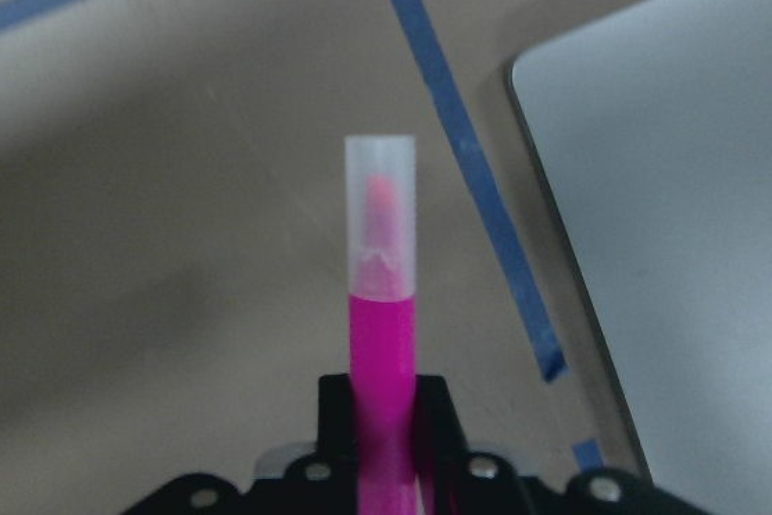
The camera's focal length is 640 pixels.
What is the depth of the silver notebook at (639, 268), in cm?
24.5
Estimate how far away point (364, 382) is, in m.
0.140
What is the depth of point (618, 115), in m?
0.226
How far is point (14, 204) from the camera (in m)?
0.222
